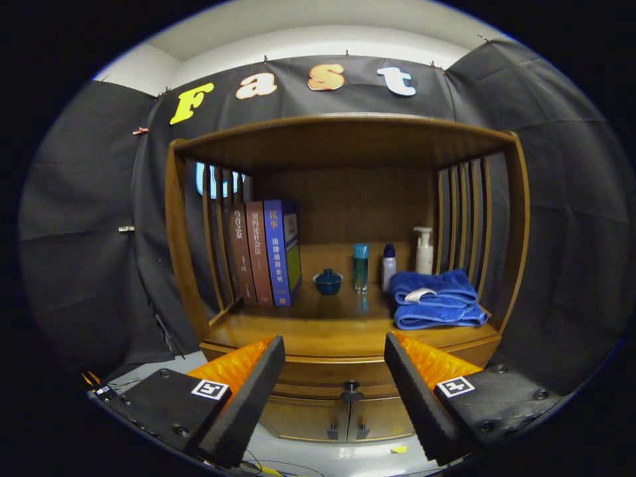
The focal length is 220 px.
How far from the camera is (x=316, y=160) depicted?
18.31 inches

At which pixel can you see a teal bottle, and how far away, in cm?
[360,267], 50.3 cm

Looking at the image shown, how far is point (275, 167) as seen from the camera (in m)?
0.512

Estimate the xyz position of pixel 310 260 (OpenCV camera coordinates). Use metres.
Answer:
(-0.022, 0.071, 0.620)

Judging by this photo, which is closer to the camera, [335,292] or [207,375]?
[207,375]

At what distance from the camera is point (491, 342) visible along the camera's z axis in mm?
224

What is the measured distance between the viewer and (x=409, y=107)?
2.634ft

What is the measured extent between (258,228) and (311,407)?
1.336 ft

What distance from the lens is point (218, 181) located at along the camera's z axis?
0.413 m

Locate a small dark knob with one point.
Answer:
[351, 391]

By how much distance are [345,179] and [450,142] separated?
0.318 m

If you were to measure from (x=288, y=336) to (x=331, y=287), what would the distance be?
20.1 cm

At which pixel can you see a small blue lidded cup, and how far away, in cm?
(328,281), 50.3 cm

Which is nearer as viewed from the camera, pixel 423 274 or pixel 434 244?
pixel 423 274

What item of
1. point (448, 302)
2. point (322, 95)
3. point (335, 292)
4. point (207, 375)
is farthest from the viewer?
point (322, 95)

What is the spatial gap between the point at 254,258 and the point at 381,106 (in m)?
0.953

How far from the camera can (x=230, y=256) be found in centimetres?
45.2

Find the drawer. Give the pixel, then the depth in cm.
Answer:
(309, 384), 26.8 cm

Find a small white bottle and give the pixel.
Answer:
(389, 265)

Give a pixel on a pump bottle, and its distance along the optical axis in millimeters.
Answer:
[424, 250], 478 millimeters

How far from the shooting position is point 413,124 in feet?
0.737

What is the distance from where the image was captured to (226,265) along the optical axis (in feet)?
1.408

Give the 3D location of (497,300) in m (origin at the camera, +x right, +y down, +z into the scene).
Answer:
(0.301, 0.117, 0.258)
